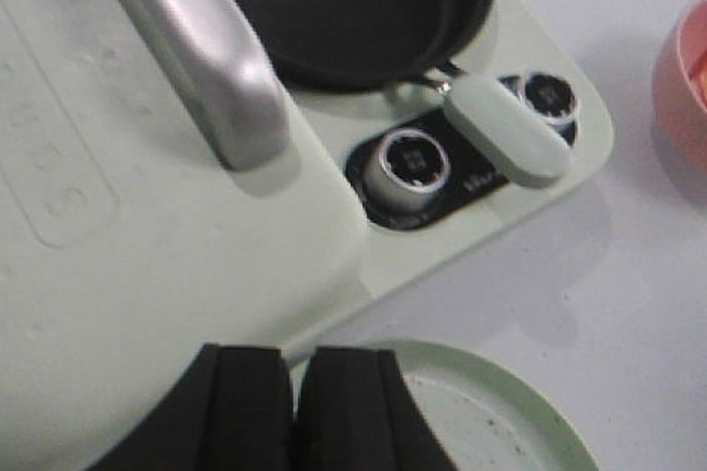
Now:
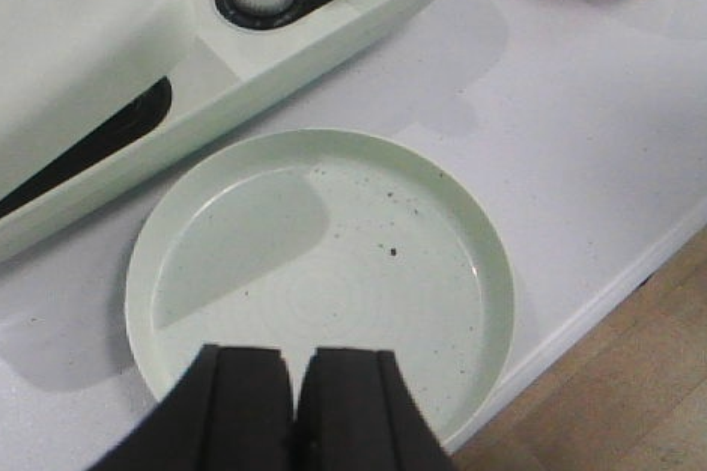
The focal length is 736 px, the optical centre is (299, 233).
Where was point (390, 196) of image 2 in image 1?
[491, 424]
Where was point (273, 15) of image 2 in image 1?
[408, 212]
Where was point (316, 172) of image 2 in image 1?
[412, 380]
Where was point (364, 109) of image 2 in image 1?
[463, 300]
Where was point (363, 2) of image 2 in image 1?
[506, 208]
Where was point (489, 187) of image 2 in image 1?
[590, 423]
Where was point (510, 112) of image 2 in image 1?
[612, 329]
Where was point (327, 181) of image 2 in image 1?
[424, 395]
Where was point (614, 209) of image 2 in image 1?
out of view
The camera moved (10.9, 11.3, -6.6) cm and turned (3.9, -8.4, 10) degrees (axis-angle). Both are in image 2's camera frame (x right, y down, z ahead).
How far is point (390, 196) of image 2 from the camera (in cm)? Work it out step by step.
In image 1: (491, 424)
Lens distortion: small
Without the rotation = (491, 424) rotated by (-3.9, 8.4, -10) degrees = (654, 441)
Shift in x = 654 − 390 = 264 px
Pixels from centre = 654 − 299 = 355 px
Depth = (focal length × move right − pixels from centre × move ahead) / shift = (736 × 10.9 − 355 × (-6.6)) / 264 = (8022.4 − (-2343)) / 264 = 10365.4 / 264 = 39.3 cm
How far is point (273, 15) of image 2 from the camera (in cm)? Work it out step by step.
In image 1: (408, 212)
Lens distortion: small
Without the rotation = (408, 212) rotated by (-3.9, 8.4, -10) degrees = (520, 233)
Shift in x = 520 − 273 = 247 px
Pixels from centre = 520 − 299 = 221 px
Depth = (focal length × move right − pixels from centre × move ahead) / shift = (736 × 10.9 − 221 × (-6.6)) / 247 = (8022.4 − (-1458.6)) / 247 = 9481 / 247 = 38.4 cm
